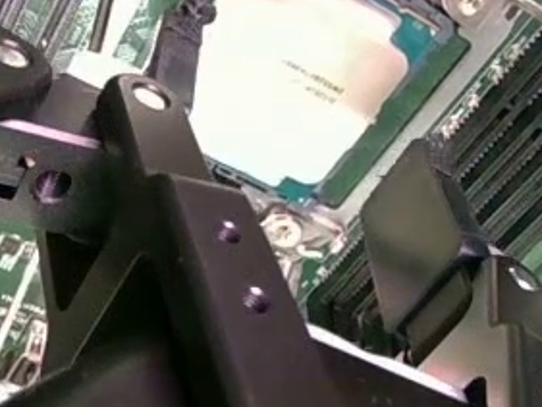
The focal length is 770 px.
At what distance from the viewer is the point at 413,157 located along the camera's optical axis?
5.89 inches

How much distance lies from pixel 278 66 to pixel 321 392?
3.85 inches

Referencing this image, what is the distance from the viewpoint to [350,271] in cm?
20.1

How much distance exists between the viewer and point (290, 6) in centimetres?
15.1

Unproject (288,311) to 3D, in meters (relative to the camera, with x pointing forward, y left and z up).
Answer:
(0.080, -0.002, -0.011)

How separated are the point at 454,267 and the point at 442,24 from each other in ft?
0.19

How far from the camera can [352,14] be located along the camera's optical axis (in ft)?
0.50

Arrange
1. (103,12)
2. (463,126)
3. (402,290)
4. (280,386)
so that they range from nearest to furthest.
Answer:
(280,386)
(402,290)
(103,12)
(463,126)

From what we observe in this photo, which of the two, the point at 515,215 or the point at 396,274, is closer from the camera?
the point at 396,274

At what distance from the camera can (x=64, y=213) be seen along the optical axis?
10.6cm

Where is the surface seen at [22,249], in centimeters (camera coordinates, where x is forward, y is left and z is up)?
(19.8, 6.5, -1.2)

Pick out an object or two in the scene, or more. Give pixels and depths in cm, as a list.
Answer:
- cpu (301, 66): 15.9 cm
- socket (189, 47): 13.4 cm

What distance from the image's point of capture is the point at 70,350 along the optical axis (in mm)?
98

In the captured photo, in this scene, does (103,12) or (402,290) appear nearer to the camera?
(402,290)

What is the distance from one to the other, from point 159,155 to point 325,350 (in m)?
0.03

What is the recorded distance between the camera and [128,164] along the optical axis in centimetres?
9.7

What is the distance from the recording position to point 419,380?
0.308 ft
